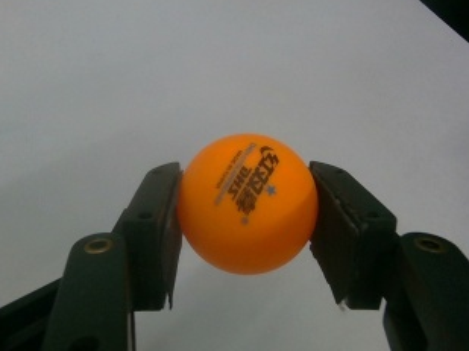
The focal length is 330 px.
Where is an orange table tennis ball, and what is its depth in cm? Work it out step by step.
Location: (246, 204)
Edges: (197, 154), (296, 253)
Size in pixels = sqrt((296 - 197)^2 + (253 - 154)^2) = 140 px
True size ≈ 3.6 cm
Depth = focal length * true size / size in pixels = 330 * 3.6 / 140 = 8.5 cm
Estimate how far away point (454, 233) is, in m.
0.257
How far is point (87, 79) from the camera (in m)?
0.231
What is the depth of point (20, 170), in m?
0.188
